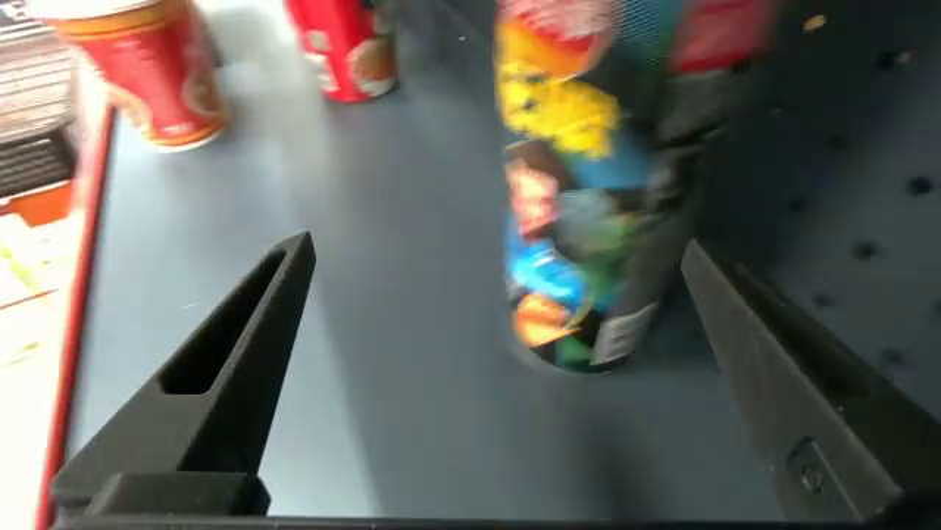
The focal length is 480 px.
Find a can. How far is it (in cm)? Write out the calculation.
Location: (344, 28)
Opposite edges: (302, 51), (393, 51)
Size in pixels = 393 - 302 = 91 px
Actual size: about 7.1 cm
Distance = focal length * actual size / size in pixels = 480 * 7.1 / 91 = 37.5 cm
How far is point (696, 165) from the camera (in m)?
0.136
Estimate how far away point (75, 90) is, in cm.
57.8
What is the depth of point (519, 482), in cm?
20.2
